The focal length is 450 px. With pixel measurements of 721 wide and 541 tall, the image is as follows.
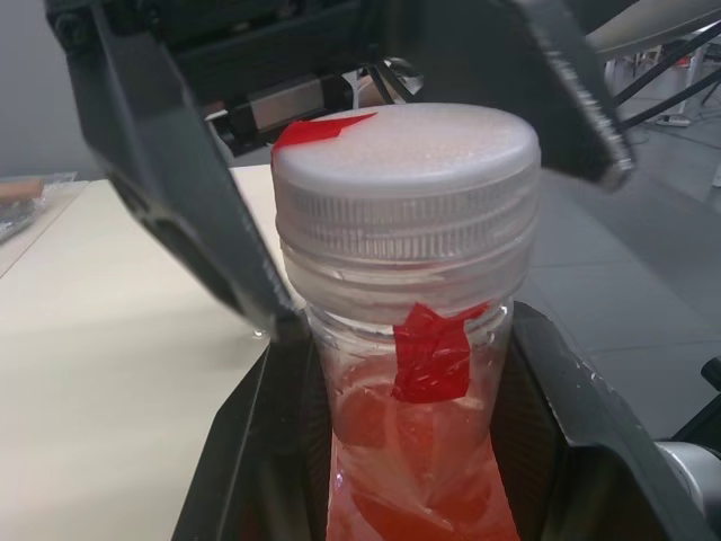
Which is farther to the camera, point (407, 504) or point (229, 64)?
point (229, 64)

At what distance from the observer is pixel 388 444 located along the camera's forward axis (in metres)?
0.069

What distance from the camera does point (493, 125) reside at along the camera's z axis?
6.3 cm

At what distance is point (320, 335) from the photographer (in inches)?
2.55

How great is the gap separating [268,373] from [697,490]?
396 mm

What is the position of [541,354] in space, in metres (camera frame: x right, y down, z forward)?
(0.025, 0.012, 0.062)

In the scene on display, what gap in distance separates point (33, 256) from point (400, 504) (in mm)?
487

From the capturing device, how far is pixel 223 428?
61 millimetres

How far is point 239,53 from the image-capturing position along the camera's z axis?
9.5cm

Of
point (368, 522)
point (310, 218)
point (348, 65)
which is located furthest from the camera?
point (348, 65)

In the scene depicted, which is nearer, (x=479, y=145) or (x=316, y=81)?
(x=479, y=145)

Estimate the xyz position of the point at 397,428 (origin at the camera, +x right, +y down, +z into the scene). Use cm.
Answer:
(0.5, 2.4, 6.7)

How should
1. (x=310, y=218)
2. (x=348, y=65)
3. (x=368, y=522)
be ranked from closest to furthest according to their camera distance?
(x=310, y=218), (x=368, y=522), (x=348, y=65)

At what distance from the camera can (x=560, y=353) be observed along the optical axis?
0.063 metres

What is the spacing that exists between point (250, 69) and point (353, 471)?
86mm

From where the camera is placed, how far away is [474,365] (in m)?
0.063

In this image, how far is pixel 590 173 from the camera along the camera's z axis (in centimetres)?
6.2

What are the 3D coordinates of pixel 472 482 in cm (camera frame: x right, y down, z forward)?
(1.9, 3.6, 7.4)

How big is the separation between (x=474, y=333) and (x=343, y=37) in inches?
2.95

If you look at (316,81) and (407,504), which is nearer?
(407,504)

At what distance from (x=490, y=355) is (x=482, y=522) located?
3.5 cm

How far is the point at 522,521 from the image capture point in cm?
6.5

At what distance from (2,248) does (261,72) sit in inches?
19.06
